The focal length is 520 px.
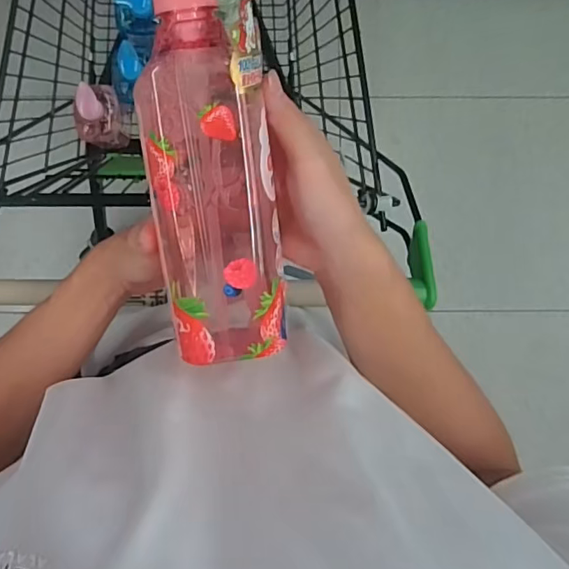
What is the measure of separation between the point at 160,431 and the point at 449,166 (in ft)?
4.685

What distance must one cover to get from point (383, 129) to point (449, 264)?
0.420 metres

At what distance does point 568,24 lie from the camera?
1634mm

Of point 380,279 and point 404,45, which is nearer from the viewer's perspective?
point 380,279

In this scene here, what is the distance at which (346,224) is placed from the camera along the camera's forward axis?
0.325 meters

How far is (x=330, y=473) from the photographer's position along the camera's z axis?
0.271 meters

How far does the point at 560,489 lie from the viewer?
0.344m

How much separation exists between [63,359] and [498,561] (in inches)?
11.86

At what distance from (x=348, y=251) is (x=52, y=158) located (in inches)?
25.61

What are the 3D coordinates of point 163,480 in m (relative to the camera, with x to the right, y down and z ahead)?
(-0.058, 0.090, 0.250)

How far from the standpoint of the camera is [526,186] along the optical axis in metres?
1.565

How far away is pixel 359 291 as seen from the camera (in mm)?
359

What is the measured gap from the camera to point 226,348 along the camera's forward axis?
1.211ft

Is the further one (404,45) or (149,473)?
(404,45)

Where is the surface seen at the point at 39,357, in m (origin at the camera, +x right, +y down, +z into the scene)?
(-0.185, 0.054, 0.382)

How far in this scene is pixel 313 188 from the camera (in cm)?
30.7

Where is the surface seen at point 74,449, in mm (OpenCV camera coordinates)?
(-107, 82, 263)

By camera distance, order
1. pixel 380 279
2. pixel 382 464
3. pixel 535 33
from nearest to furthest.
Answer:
pixel 382 464 < pixel 380 279 < pixel 535 33

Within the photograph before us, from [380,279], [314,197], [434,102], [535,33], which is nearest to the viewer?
[314,197]

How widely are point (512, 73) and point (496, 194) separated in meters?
0.406

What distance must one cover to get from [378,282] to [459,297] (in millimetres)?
1273

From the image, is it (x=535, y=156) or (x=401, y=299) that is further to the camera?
(x=535, y=156)

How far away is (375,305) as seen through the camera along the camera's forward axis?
1.197ft
